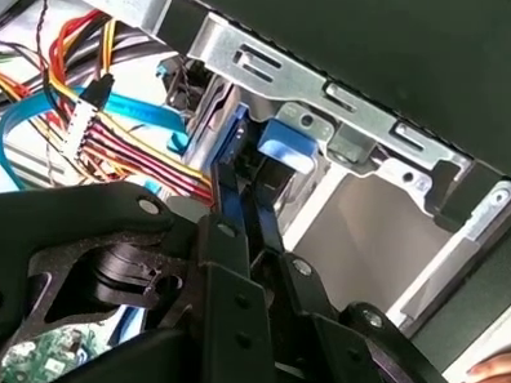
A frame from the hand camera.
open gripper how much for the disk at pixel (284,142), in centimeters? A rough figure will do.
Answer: About 1 centimeter, judging by the image.
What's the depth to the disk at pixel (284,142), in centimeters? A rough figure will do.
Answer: 15 centimeters, roughly.
